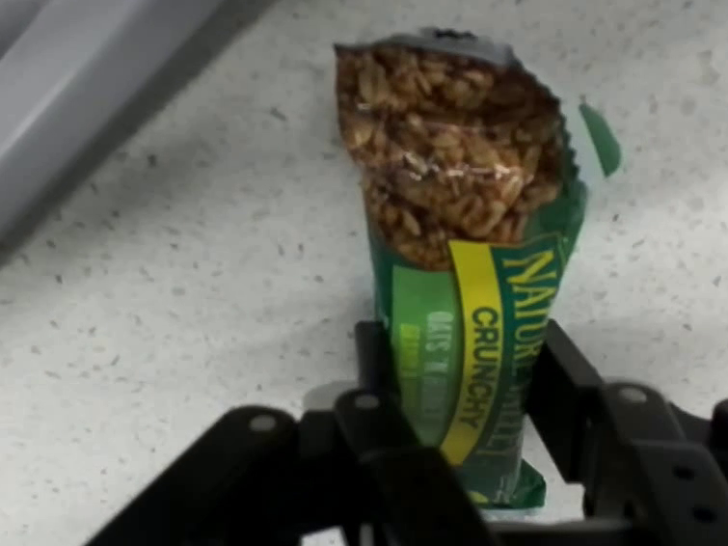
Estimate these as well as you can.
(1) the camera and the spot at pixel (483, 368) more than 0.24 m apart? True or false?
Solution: False
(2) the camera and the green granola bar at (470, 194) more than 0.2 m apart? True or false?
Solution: False
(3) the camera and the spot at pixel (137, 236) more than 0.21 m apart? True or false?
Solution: False
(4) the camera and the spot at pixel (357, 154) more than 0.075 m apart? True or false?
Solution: True
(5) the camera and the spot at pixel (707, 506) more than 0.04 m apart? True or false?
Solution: True
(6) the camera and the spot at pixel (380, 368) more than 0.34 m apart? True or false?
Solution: False
